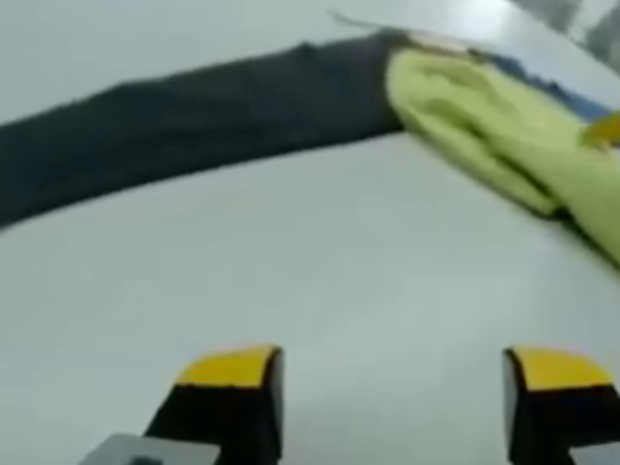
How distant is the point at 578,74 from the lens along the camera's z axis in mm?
594

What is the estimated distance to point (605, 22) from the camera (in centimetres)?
313.1

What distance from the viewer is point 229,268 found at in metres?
0.19

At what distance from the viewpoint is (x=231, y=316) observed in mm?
173

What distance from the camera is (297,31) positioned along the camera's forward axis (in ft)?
1.34

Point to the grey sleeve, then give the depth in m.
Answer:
(163, 126), 0.251 m

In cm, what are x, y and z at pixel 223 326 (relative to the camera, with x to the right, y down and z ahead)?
(-3.7, 4.0, 16.9)

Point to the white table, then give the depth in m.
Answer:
[336, 287], 0.193 m

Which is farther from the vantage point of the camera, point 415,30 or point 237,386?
point 415,30

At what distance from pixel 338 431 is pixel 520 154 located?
0.791 ft

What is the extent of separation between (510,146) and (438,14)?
18.12 inches

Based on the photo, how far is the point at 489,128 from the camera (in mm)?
305

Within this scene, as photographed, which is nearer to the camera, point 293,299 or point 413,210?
point 293,299

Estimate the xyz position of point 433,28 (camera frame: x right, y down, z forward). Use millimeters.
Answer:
(177, -306, 542)

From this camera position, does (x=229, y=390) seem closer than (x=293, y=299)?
Yes

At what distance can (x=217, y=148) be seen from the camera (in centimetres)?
24.6

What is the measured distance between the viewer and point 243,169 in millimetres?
240

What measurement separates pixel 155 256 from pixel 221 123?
11.6 cm
